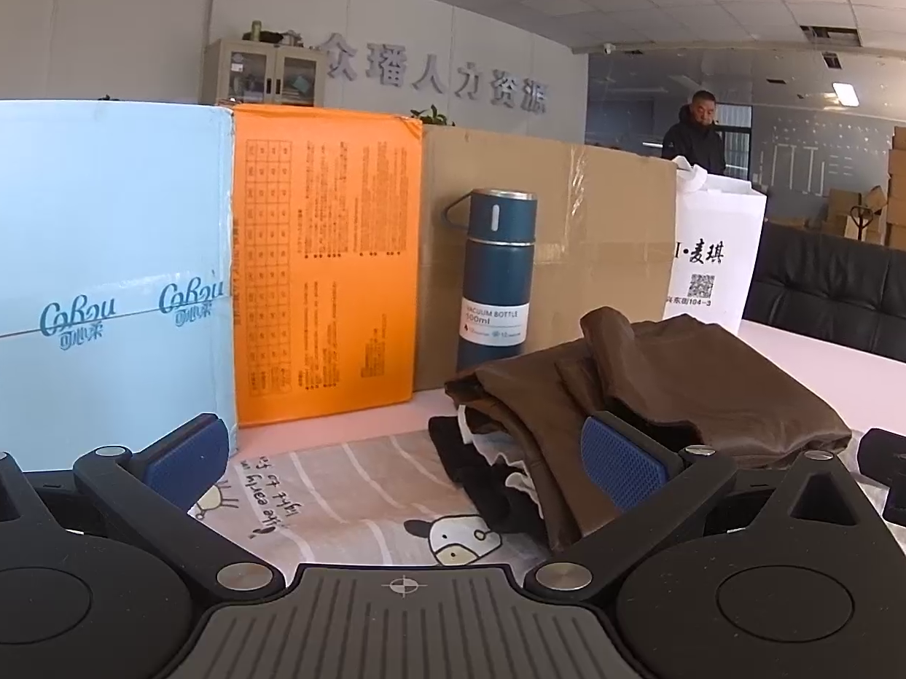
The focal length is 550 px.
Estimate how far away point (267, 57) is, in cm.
350.5
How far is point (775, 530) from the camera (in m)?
0.061
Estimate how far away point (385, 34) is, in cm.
439.8
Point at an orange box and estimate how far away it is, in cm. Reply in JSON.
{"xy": [324, 265], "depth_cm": 48.0}
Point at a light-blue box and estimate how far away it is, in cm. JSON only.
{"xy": [18, 280], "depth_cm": 26.3}
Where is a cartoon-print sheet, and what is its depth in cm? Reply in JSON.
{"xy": [375, 484], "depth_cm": 39.5}
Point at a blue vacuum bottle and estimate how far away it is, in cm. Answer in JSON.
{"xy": [496, 276], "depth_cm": 49.1}
